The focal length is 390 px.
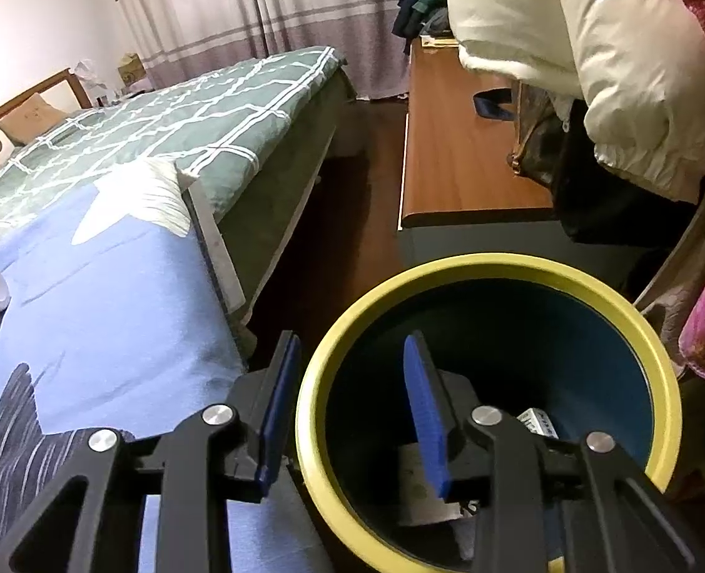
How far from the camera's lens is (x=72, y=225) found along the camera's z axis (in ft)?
1.074

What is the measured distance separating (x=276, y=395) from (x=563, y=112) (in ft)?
1.025

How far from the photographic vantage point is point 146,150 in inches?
42.03

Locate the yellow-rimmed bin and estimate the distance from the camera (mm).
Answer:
(660, 376), 173 mm

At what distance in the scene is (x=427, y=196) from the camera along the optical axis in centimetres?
58.1

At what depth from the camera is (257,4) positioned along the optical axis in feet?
7.296

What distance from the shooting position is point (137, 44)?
246.2cm

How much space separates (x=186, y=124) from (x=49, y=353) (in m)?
1.204

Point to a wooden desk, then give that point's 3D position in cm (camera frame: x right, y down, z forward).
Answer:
[467,151], at (21.5, -24.7, 66.1)

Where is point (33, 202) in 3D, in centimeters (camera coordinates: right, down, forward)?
(-123.4, -28.7, 107.7)

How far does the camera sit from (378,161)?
2.081 meters

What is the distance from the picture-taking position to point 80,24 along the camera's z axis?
201.6 cm

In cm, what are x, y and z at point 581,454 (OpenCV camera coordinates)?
(4.8, 3.7, 6.5)

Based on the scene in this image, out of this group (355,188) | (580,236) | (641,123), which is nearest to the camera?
(641,123)

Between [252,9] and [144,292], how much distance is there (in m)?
2.945

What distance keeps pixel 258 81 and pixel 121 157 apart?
0.657m

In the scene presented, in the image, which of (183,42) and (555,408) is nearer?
(555,408)

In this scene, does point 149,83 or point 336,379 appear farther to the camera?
point 149,83

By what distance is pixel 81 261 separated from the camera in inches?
11.25
